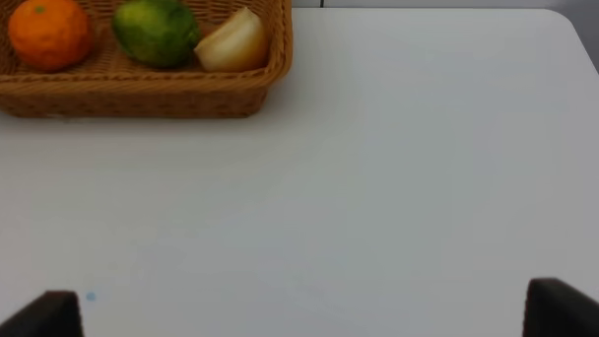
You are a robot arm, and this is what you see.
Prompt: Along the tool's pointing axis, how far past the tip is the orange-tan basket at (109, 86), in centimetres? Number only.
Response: 37.1

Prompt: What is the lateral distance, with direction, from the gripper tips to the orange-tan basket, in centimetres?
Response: 14.3 left

